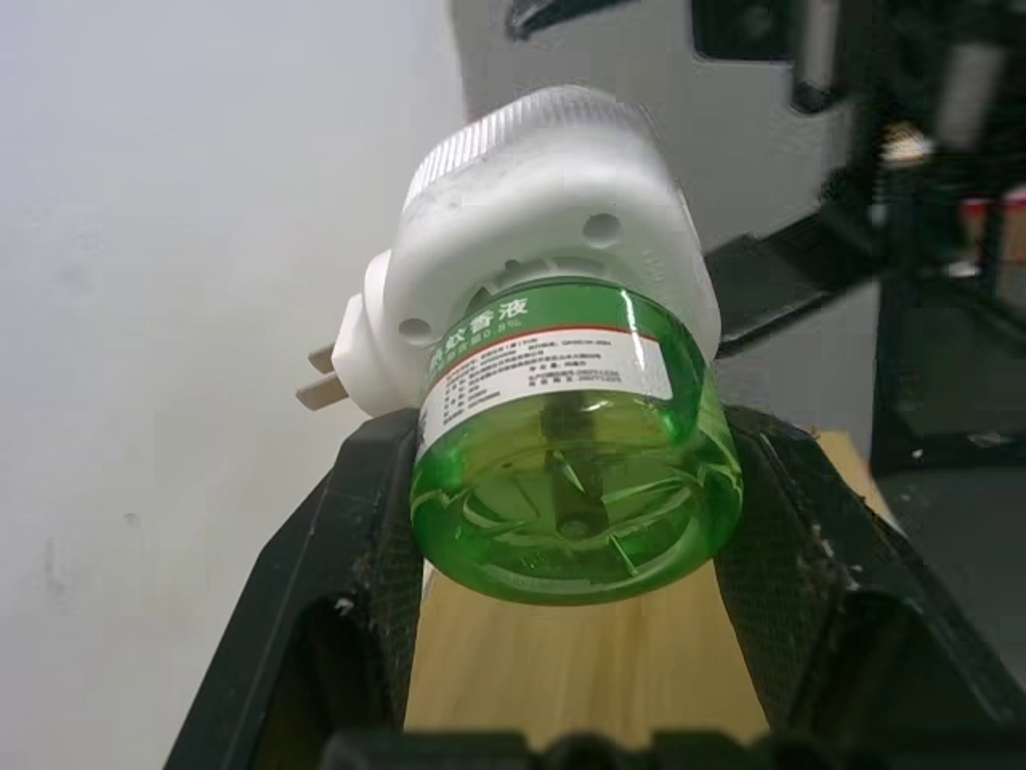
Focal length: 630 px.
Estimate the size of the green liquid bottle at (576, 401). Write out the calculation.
True span ≈ 4.4 cm
Opposite edges: (576, 279), (576, 603)
Span in pixels = 603 - 279 = 324 px
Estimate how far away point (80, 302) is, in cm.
23.1
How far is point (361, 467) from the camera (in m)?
0.074
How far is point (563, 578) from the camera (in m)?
0.083
